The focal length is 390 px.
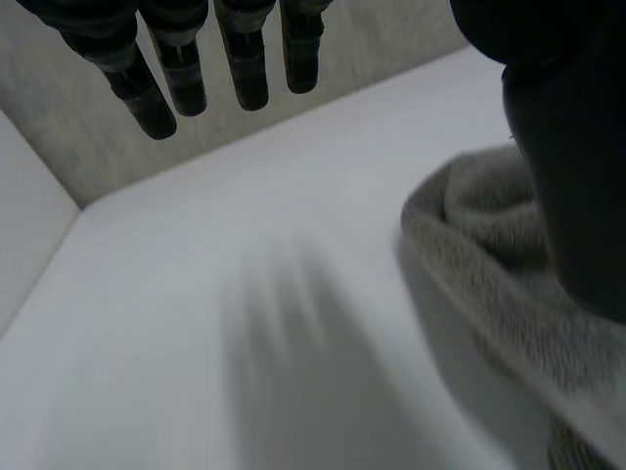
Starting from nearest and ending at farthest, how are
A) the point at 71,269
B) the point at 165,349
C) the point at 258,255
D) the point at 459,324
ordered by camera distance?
the point at 459,324 < the point at 165,349 < the point at 258,255 < the point at 71,269

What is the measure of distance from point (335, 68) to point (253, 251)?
17.62 inches

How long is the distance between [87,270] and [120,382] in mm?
232

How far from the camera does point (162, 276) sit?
40.1 cm

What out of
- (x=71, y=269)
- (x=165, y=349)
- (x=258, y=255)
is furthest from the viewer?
(x=71, y=269)

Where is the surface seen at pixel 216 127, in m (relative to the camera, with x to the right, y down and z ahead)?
(-0.175, -0.199, 0.689)

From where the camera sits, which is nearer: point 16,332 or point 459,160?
point 459,160

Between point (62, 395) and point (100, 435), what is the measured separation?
0.07 m

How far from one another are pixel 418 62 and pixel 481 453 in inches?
27.31

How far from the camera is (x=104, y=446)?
253 millimetres

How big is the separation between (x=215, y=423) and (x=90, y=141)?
0.60 metres

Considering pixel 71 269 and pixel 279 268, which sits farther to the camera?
pixel 71 269

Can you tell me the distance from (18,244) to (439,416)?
56.2 cm

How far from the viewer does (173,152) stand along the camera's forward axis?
693mm

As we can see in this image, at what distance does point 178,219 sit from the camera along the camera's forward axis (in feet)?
1.67

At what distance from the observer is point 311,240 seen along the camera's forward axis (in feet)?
1.20

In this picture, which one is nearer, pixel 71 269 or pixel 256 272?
pixel 256 272

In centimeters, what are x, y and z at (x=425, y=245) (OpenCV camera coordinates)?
(7.1, 0.4, 24.3)

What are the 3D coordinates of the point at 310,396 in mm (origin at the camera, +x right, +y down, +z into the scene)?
(-2, 95, 232)

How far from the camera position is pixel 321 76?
0.69 meters

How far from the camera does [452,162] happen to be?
276mm

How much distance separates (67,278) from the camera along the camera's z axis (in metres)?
0.48

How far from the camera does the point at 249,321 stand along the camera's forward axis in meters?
0.30
